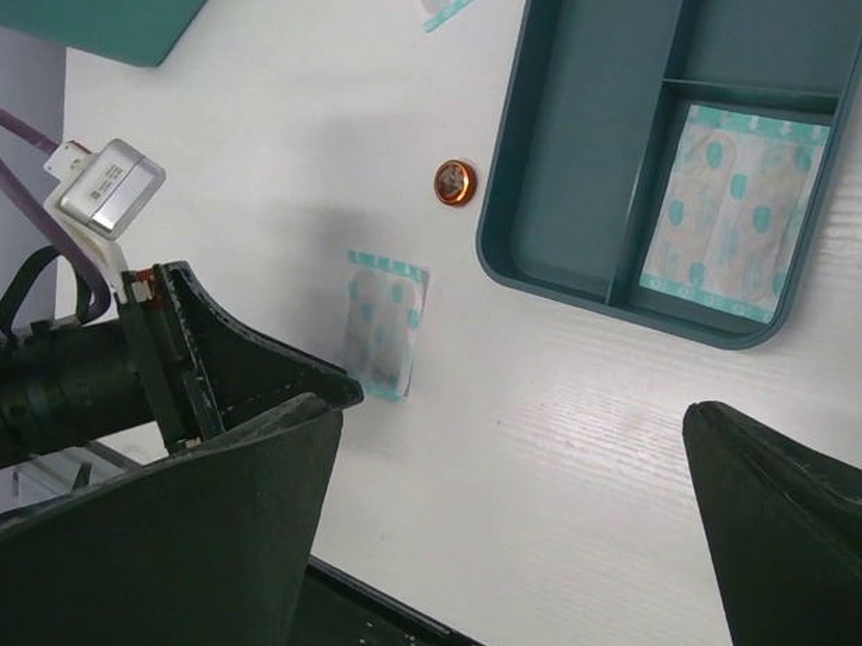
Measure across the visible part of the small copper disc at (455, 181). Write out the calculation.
Physical size ≈ 2.5 cm
Opposite edges: (455, 160), (455, 205)
Size in pixels = 205 - 160 = 45 px
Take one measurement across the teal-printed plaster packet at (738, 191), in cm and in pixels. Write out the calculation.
Physical size ≈ 8.8 cm
Opposite edges: (705, 306), (760, 116)
Size in pixels = sqrt((760 - 705)^2 + (306 - 116)^2) = 198 px
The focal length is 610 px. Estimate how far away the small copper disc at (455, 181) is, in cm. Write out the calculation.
Depth = focal length * physical size / size in pixels = 610 * 2.5 / 45 = 33.9 cm
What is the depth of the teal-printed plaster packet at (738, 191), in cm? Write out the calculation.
Depth = focal length * physical size / size in pixels = 610 * 8.8 / 198 = 27.1 cm
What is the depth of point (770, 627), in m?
0.100
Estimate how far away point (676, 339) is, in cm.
29.4
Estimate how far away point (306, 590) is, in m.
0.434
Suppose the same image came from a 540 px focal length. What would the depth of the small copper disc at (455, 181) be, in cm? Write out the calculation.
Depth = focal length * physical size / size in pixels = 540 * 2.5 / 45 = 30.0 cm
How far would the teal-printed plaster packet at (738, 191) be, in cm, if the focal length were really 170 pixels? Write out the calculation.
Depth = focal length * physical size / size in pixels = 170 * 8.8 / 198 = 7.6 cm
